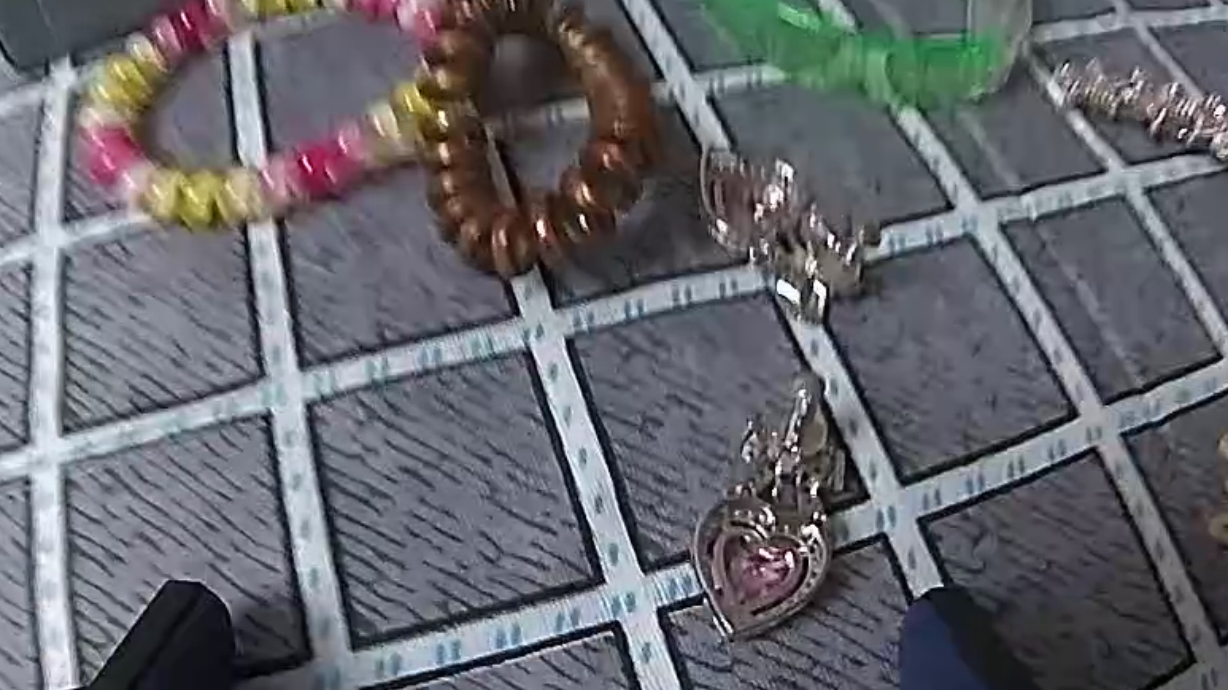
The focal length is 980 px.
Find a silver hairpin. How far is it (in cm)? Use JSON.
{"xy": [1181, 115], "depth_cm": 17.5}
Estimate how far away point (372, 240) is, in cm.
15.5
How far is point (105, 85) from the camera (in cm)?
16.6
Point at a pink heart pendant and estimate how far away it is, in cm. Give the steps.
Location: (756, 566)
Endpoints: (734, 496), (789, 618)
Size in pixels = √((789 − 734)² + (618 − 496)²) = 134 px
True size ≈ 1.8 cm
Depth = focal length × true size / size in pixels = 980 × 1.8 / 134 = 13.2 cm
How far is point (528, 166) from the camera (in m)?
0.16
